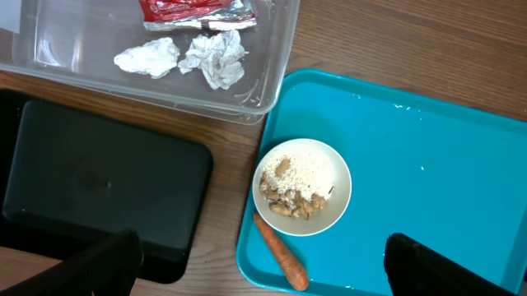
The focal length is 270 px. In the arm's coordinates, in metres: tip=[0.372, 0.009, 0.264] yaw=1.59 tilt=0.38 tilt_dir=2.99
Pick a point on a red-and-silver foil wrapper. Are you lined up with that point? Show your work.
Red-and-silver foil wrapper: at (170, 15)
Spot straight below the gripper: (250, 157)
Error right in the picture ≈ -0.089 m
Error up in the picture ≈ 0.163 m
Picture right, in the arm's axes = (cos(yaw), sin(yaw)) = (cos(1.59), sin(1.59)) = (-0.019, 1.000)
Picture up, in the arm's axes = (-sin(yaw), cos(yaw)) = (-1.000, -0.019)
Move = error right × picture right + error up × picture up = -0.089 × (-0.019, 1.000) + 0.163 × (-1.000, -0.019) = (-0.161, -0.092) m
New position = tip + move = (0.372, 0.009) + (-0.161, -0.092) = (0.211, -0.083) m
Length of the move = √((-0.161)² + (-0.092)²) = 0.185 m
Lined up (within 0.02 m)? 0.185 ≥ 0.02, so no
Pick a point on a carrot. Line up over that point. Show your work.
Carrot: at (293, 270)
Spot straight below the gripper: (250, 157)
Error right in the picture ≈ 0.057 m
Error up in the picture ≈ -0.148 m
Picture right, in the arm's axes = (cos(yaw), sin(yaw)) = (cos(1.59), sin(1.59)) = (-0.019, 1.000)
Picture up, in the arm's axes = (-sin(yaw), cos(yaw)) = (-1.000, -0.019)
Move = error right × picture right + error up × picture up = 0.057 × (-0.019, 1.000) + (-0.148) × (-1.000, -0.019) = (0.147, 0.060) m
New position = tip + move = (0.372, 0.009) + (0.147, 0.060) = (0.519, 0.069) m
Length of the move = √(0.147² + 0.060²) = 0.159 m
Lined up already (within 0.02 m)? 0.159 ≥ 0.02, so no
